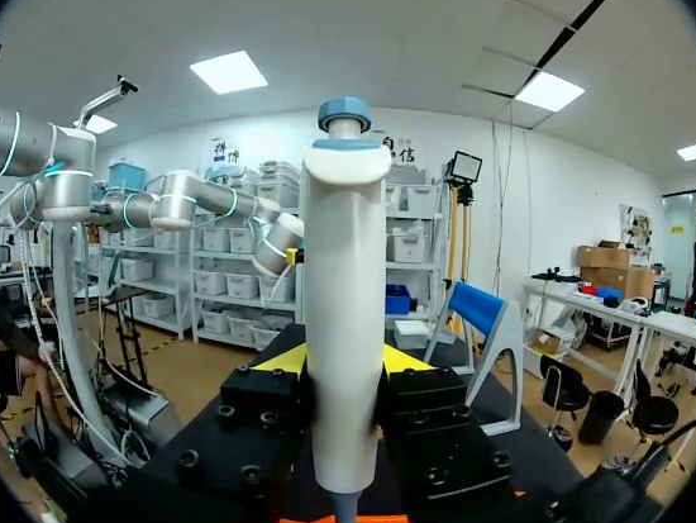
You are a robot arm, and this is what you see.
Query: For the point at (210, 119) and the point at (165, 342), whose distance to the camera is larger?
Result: the point at (210, 119)
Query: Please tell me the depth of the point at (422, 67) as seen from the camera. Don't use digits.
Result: one hundred seventy-nine centimetres
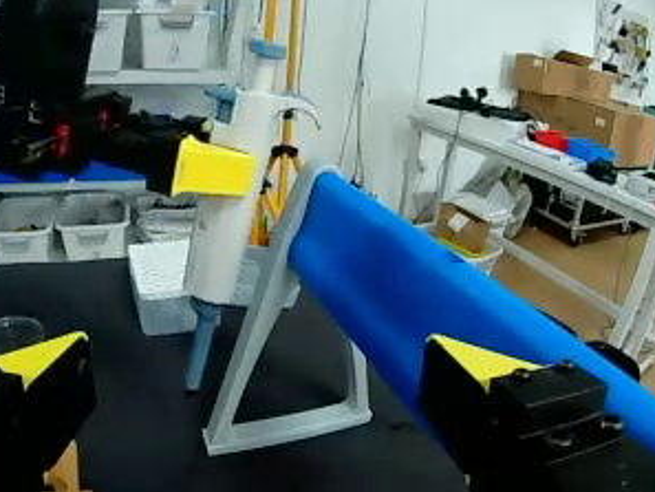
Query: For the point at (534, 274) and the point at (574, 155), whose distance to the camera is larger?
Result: the point at (534, 274)
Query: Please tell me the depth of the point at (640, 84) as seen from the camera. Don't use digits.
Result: three hundred eighty-three centimetres
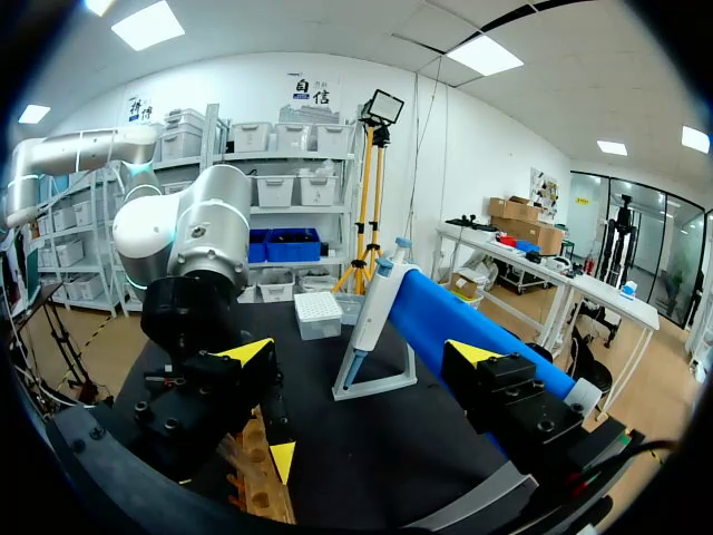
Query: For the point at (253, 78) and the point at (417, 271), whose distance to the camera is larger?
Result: the point at (253, 78)
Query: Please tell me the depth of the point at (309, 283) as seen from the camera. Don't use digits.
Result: two hundred two centimetres
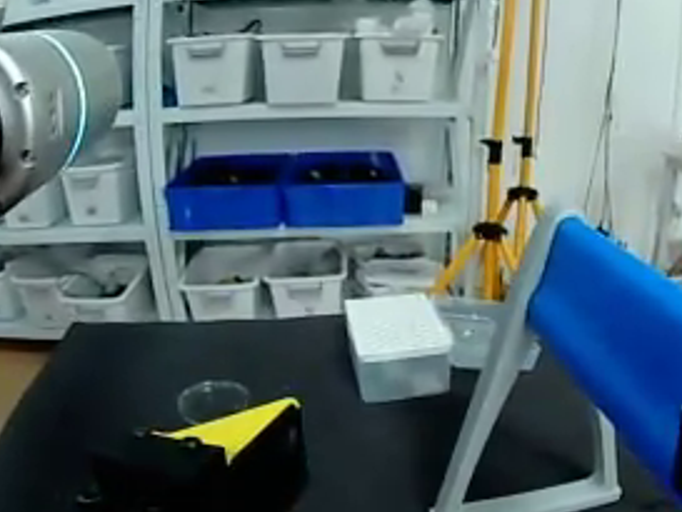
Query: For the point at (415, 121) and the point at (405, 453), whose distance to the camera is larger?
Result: the point at (415, 121)
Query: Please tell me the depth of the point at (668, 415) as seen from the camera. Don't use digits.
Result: seventeen centimetres
